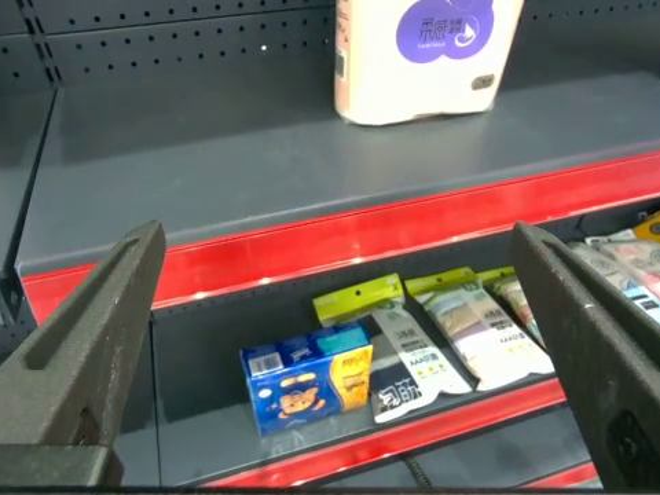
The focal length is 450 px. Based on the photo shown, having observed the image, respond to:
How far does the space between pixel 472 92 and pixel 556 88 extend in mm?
131

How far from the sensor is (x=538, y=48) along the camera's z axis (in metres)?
0.582

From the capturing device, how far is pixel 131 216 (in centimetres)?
31.7

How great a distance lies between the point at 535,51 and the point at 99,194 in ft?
1.762

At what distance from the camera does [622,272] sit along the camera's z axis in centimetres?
80.4

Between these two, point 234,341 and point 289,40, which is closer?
point 289,40

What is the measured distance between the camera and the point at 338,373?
57.5cm

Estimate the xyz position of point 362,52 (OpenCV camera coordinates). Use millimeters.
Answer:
(27, -163, 381)

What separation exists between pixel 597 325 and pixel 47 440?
100 mm

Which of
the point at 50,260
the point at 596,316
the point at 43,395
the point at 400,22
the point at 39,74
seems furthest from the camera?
the point at 39,74

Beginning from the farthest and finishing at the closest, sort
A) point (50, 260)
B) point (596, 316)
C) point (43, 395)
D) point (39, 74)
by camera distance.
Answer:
point (39, 74)
point (50, 260)
point (596, 316)
point (43, 395)

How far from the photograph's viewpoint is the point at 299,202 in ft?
1.075

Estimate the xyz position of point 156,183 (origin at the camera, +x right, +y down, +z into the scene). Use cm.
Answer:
(-13.8, -5.1, 34.9)

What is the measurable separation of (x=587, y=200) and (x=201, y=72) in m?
0.423

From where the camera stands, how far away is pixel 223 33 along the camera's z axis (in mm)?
515

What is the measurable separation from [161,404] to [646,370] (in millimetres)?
688

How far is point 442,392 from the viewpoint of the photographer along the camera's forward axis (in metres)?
0.672

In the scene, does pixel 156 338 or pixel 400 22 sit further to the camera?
pixel 156 338

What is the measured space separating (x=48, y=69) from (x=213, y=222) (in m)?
0.345

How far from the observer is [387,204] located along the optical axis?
335mm

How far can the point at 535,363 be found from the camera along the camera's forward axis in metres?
0.700

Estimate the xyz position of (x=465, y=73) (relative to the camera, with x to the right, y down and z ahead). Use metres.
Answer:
(0.120, -0.155, 0.408)

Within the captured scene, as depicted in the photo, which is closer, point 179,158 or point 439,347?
point 179,158
